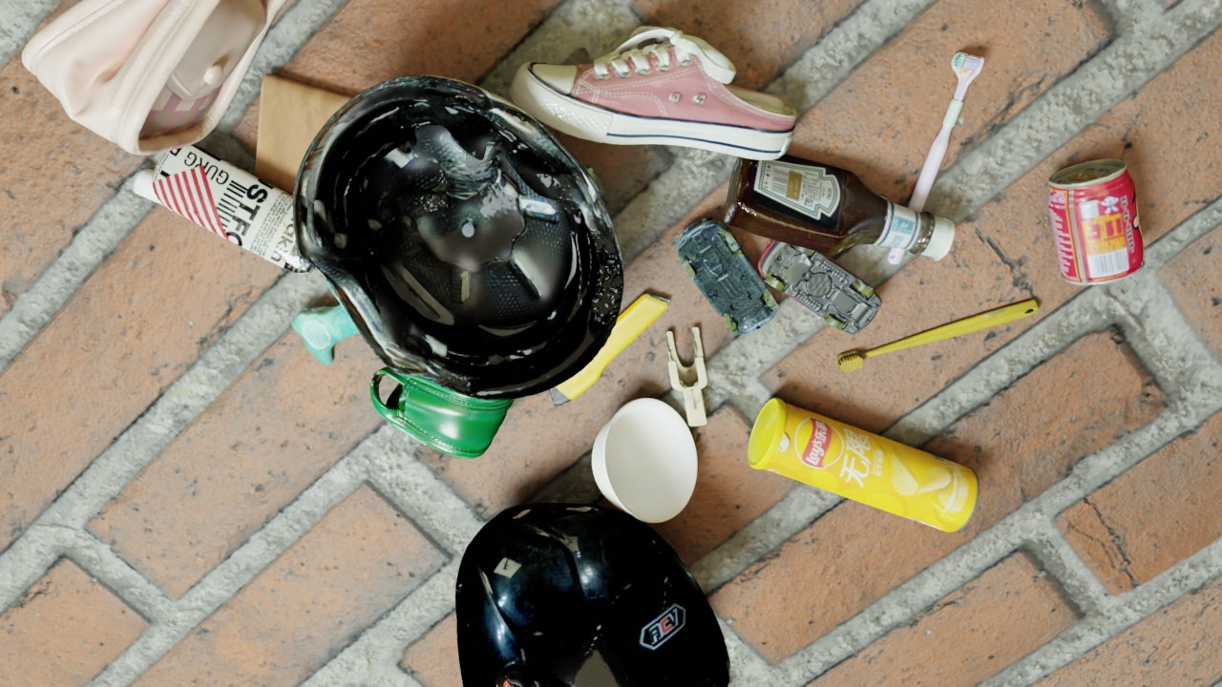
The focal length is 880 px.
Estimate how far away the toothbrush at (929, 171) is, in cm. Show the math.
Edge pixels: (972, 54), (888, 258)
Real span parallel to the image plane ≈ 19.5 cm
Span in the image = √((972 - 888)² + (258 - 54)²) = 221 px
Depth = focal length × real span / span in the image = 880 × 19.5 / 221 = 77.6 cm
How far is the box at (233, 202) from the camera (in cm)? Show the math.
Edge pixels: (136, 176), (312, 267)
Real span parallel to the image plane ≈ 17.5 cm
Span in the image = √((312 - 136)² + (267 - 176)²) = 198 px
Depth = focal length × real span / span in the image = 880 × 17.5 / 198 = 77.8 cm
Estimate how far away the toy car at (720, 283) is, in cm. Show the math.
Edge pixels: (690, 224), (759, 327)
Real span parallel to the image plane ≈ 11.5 cm
Span in the image = √((759 - 690)² + (327 - 224)²) = 124 px
Depth = focal length × real span / span in the image = 880 × 11.5 / 124 = 81.6 cm
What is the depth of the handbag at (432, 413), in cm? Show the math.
Edge pixels: (370, 389), (501, 424)
Real span parallel to the image plane ≈ 12.5 cm
Span in the image = √((501 - 370)² + (424 - 389)²) = 136 px
Depth = focal length × real span / span in the image = 880 × 12.5 / 136 = 80.9 cm
